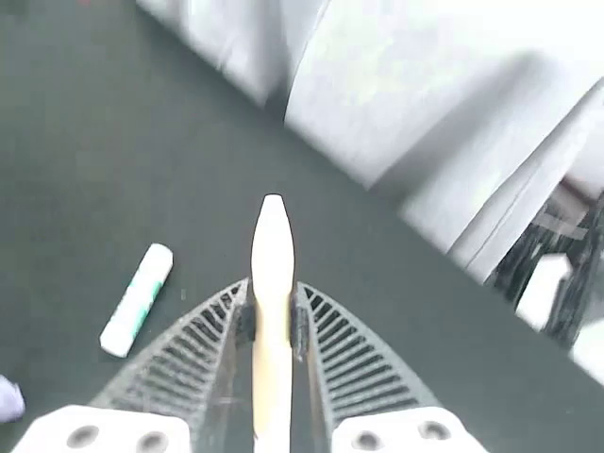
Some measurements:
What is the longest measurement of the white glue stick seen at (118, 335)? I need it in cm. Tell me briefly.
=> I'd guess 9.5 centimeters.
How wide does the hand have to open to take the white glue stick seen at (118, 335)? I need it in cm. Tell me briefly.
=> 2.2 centimeters wide.
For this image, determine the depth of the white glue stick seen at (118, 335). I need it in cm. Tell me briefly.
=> It's roughly 32.5 centimeters from the lens.
